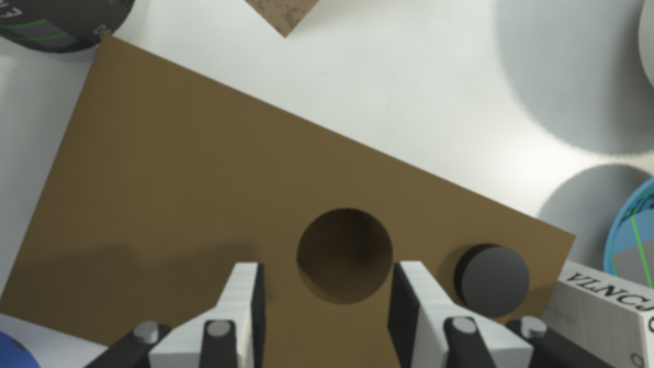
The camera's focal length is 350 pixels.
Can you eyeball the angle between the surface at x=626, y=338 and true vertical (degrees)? 0
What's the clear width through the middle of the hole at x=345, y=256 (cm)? 4.0
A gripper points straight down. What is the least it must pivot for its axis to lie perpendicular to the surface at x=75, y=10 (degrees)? 90
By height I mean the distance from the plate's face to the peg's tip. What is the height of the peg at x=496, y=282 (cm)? 0.7
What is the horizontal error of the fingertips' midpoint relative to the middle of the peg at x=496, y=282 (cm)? 7.4
